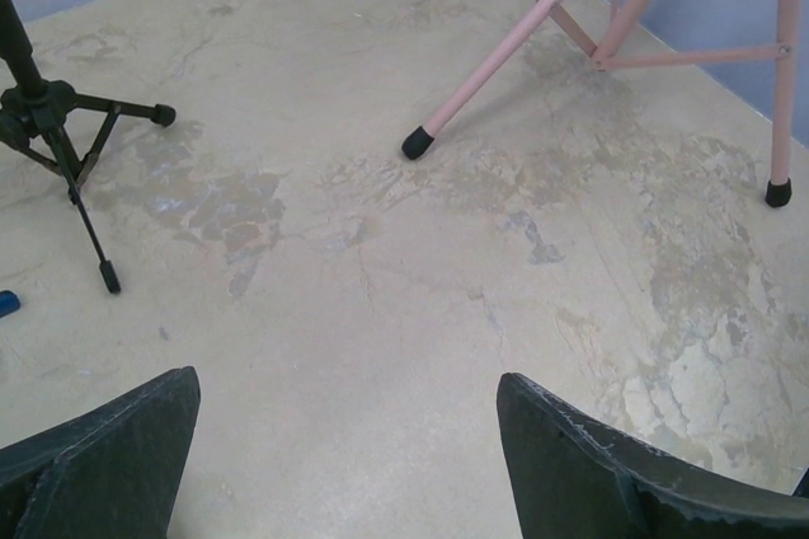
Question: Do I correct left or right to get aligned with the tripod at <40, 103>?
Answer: left

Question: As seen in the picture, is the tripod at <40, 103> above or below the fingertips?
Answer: above

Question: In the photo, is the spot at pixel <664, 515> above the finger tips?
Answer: no

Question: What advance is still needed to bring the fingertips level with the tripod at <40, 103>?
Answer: 22 cm

